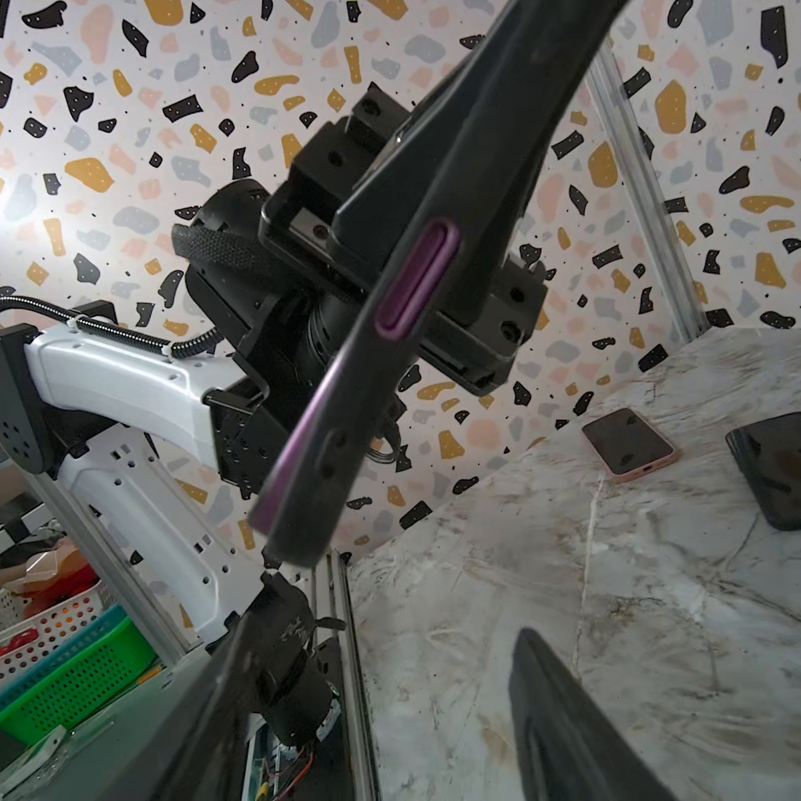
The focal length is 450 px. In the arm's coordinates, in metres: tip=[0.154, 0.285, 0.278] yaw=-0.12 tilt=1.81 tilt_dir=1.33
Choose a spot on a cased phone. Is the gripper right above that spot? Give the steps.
Cased phone: at (376, 312)
Where the gripper would land: below the image
Gap right in the image ≈ 0.029 m
Gap up in the image ≈ -0.011 m, ignoring height (the point only appears above the landing spot because of the viewpoint)
Image right, in the arm's axes = (cos(yaw), sin(yaw)) = (cos(-0.12), sin(-0.12)) = (0.993, -0.120)
Image up, in the arm's axes = (-sin(yaw), cos(yaw)) = (0.120, 0.993)
Move = gap right × image right + gap up × image up = 0.029 × (0.993, -0.120) + (-0.011) × (0.120, 0.993) = (0.027, -0.014) m
Goal = tip + move = (0.154, 0.285) + (0.027, -0.014) = (0.181, 0.271) m
Distance to move = √(0.027² + (-0.014)²) = 0.030 m
Lined up (within 0.02 m)? 0.030 ≥ 0.02, so no
